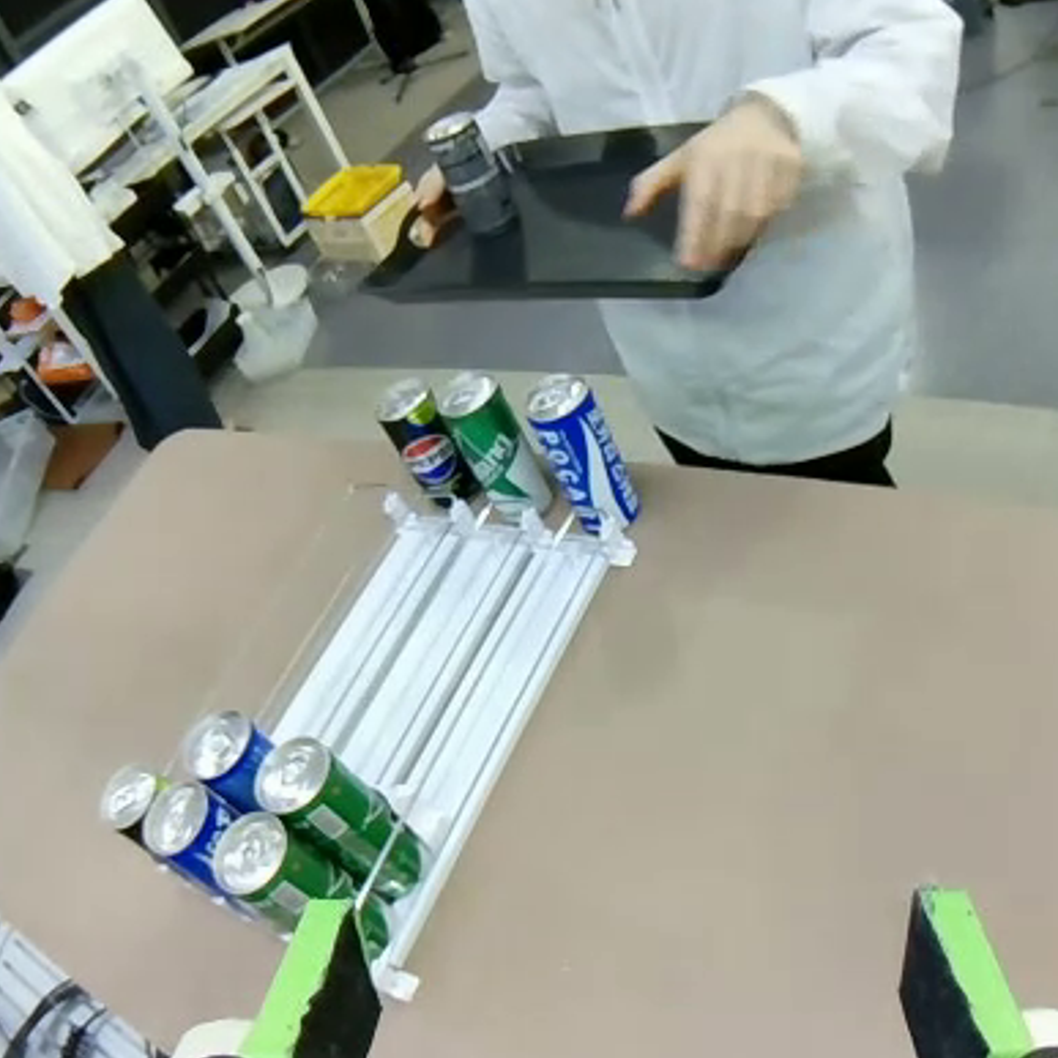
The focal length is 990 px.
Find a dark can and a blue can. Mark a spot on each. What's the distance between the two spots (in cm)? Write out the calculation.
Dark can: at (405, 411), depth ≈ 78.6 cm
Blue can: at (225, 747), depth ≈ 57.3 cm
Offset across the image ≈ 25.4 cm
Depth offset = 78.6 - 57.3 = 21.3 cm
Total distance = √(offset across the image² + depth offset²) = √(25.4² + 21.3²) = 33.1 cm
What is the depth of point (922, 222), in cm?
254.2
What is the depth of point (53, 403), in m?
3.02
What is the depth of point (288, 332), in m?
2.91
